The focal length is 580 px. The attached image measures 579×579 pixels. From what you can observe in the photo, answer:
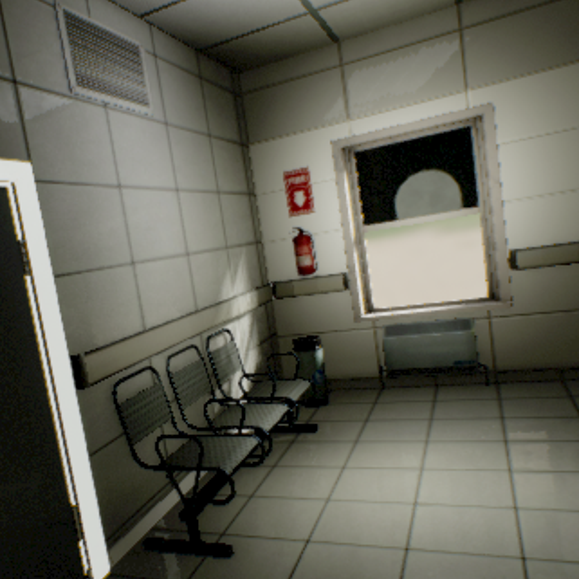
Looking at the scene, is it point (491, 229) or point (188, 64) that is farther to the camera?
point (491, 229)

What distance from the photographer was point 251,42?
5.10 metres

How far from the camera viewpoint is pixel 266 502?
3604 mm

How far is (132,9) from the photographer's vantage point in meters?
3.90

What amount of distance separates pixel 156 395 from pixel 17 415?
1182mm

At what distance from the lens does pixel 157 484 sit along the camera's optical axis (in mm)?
3543

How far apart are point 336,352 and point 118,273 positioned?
3.12 meters

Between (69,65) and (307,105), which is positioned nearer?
(69,65)

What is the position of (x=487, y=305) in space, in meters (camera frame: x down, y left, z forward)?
(0.17, -1.68, 5.54)

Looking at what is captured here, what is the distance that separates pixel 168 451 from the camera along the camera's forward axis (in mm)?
3726

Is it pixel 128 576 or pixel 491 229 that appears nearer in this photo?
pixel 128 576

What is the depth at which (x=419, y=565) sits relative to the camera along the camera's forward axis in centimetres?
281

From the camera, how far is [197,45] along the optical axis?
487 cm

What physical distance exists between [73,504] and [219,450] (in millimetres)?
905

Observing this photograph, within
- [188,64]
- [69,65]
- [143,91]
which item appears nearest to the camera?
[69,65]

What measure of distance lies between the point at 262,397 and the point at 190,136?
7.09ft

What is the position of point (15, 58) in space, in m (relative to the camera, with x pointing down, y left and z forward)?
(-1.15, 1.37, 2.76)

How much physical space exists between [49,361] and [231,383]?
236 cm

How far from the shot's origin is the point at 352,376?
6031 millimetres

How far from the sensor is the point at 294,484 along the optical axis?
3841 mm

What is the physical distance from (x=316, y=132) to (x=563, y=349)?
2.93 m

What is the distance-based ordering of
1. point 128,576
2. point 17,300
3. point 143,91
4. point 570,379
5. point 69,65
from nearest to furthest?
1. point 17,300
2. point 128,576
3. point 69,65
4. point 143,91
5. point 570,379

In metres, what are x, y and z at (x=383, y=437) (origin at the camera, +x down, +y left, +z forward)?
(1.15, -0.68, 4.57)
